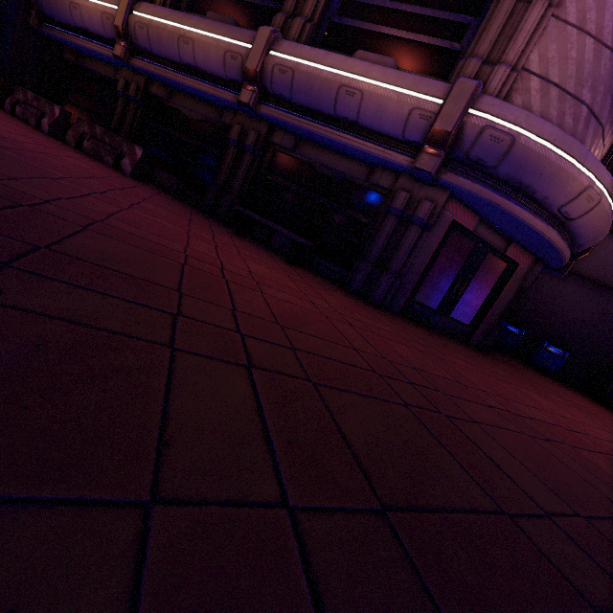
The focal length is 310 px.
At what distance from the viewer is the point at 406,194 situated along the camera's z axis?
6.86 metres

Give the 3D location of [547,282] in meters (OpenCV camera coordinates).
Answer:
(10.11, -1.02, 12.86)

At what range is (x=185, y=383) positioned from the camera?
1.40 metres

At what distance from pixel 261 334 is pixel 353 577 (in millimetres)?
1630

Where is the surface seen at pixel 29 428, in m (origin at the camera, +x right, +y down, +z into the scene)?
(-0.81, 0.35, 0.89)

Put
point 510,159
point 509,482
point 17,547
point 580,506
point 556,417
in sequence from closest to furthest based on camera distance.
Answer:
point 17,547 → point 509,482 → point 580,506 → point 556,417 → point 510,159

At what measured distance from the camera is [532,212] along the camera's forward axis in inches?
252

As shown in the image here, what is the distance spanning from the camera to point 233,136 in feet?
27.8

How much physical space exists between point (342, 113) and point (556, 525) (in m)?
7.62

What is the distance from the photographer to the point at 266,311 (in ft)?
9.73

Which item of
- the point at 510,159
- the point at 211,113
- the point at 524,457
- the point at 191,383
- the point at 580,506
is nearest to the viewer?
the point at 191,383

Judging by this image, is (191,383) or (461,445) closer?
(191,383)

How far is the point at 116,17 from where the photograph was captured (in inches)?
350

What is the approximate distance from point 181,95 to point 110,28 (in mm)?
2705

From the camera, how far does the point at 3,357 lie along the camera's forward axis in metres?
1.08

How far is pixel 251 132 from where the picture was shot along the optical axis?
826 cm

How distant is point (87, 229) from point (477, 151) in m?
6.54

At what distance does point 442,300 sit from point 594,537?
6684 mm

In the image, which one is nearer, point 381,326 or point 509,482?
point 509,482

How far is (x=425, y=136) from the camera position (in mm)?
6203

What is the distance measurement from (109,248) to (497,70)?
776 cm

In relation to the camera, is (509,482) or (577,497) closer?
(509,482)

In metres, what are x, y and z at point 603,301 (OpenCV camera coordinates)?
(11.83, -0.21, 12.20)
